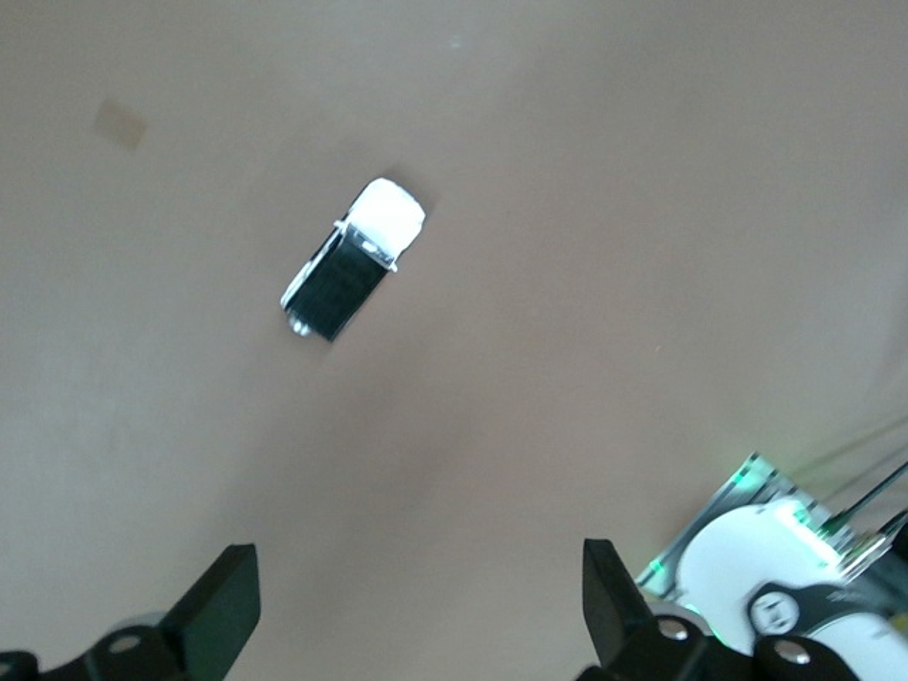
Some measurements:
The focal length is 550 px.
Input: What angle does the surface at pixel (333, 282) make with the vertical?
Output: approximately 83°
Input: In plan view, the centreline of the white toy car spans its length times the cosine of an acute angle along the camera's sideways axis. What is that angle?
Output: approximately 46°
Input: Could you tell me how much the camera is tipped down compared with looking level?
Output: approximately 69°
